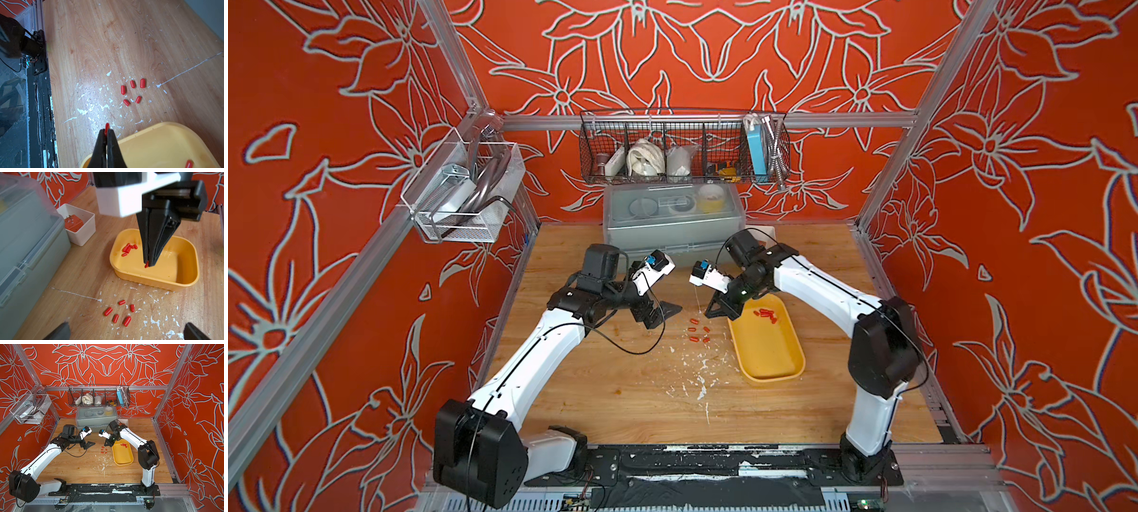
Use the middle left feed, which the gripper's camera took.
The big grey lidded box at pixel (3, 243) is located 28.2 centimeters from the end effector's fingertips.
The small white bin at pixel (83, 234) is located 36.7 centimeters from the end effector's fingertips.
